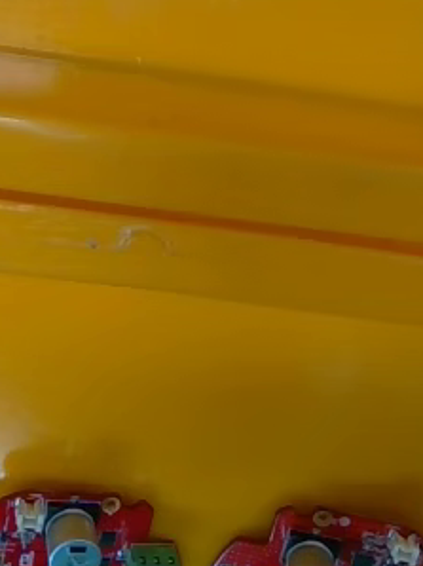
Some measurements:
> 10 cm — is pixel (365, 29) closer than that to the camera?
no
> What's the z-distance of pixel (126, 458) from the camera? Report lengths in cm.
Estimated at 24.1 cm.
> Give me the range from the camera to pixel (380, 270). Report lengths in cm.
Approximately 15.6 cm.
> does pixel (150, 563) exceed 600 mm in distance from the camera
no
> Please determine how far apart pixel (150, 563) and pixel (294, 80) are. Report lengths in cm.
Around 15.8 cm.
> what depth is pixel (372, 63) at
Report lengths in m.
It's 0.204 m away.
